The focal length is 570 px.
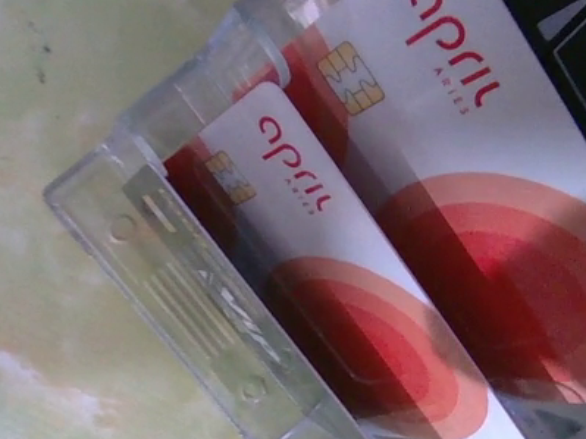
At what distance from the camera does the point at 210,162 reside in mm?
115

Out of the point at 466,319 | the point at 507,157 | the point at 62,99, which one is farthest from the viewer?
the point at 62,99

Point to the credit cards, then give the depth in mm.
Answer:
[476,238], 100 mm

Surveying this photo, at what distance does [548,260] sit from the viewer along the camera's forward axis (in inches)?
3.75

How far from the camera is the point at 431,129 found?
0.310ft

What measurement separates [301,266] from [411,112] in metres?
0.039

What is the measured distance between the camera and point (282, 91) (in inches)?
4.16

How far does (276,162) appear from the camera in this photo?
10.6 centimetres

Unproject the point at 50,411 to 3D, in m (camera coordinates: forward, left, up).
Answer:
(0.159, 0.071, -0.056)

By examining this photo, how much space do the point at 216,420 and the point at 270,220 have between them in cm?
8.4

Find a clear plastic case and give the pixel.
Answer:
(199, 298)

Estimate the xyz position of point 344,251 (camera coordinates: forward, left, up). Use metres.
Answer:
(0.109, -0.009, -0.006)

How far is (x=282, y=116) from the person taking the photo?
0.100 meters

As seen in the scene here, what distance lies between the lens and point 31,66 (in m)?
0.151

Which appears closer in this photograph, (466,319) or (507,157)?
(507,157)

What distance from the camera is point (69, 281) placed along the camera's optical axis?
0.157 m

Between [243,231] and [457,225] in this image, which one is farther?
[243,231]

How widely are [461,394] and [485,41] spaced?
0.065 meters
